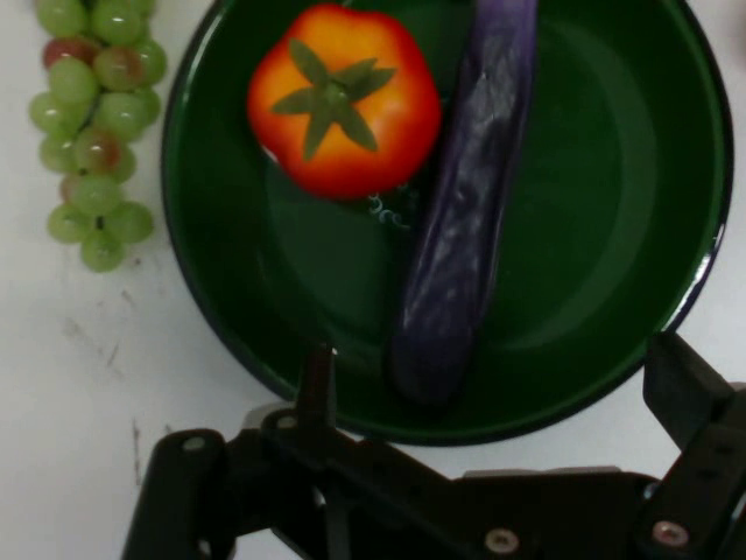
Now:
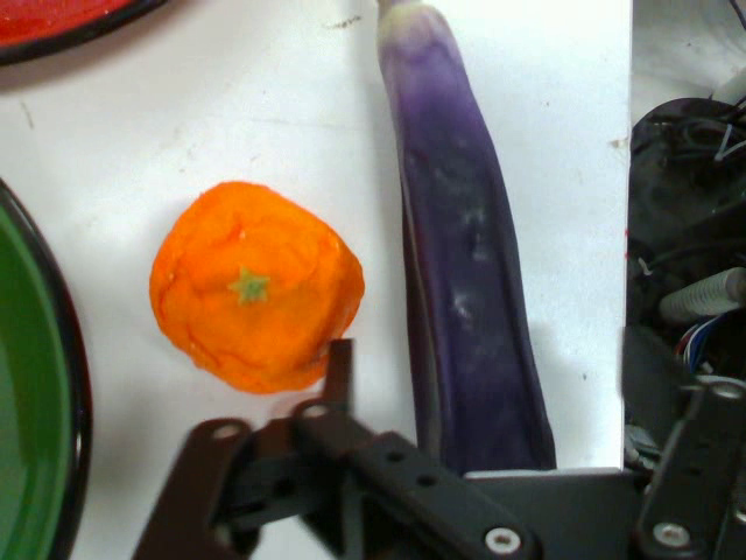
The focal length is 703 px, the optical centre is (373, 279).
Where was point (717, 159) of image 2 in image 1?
out of view
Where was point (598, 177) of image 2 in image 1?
out of view
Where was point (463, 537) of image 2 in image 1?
on the gripper
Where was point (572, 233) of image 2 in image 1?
out of view
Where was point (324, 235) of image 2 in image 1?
out of view
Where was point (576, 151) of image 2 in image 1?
out of view
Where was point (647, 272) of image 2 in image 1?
out of view
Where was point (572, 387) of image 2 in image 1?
out of view
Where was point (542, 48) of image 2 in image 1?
out of view
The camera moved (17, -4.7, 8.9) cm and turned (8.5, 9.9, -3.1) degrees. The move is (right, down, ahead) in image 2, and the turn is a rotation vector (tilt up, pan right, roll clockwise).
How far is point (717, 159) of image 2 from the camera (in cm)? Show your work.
Match in image 1: out of view, so can't triangulate
Depth ~ 66.2 cm
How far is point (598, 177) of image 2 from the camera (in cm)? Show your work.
Match in image 1: out of view, so can't triangulate
Depth ~ 24.8 cm
